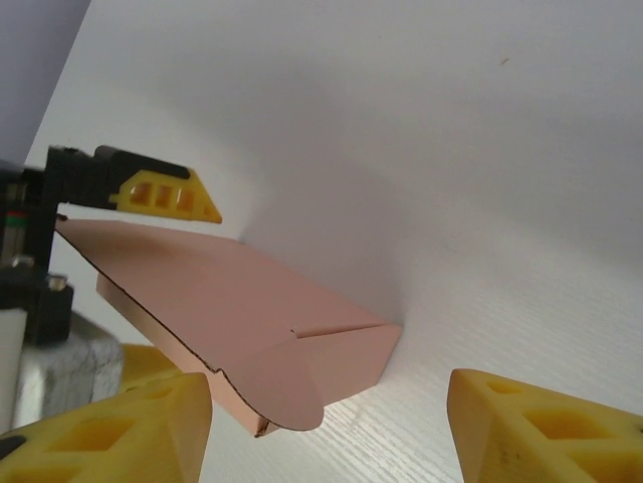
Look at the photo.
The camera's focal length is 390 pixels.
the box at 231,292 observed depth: 19 centimeters
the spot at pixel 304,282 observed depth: 26 centimeters
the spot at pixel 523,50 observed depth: 23 centimeters
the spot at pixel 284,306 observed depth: 19 centimeters
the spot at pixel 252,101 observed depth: 33 centimeters
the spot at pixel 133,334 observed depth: 36 centimeters
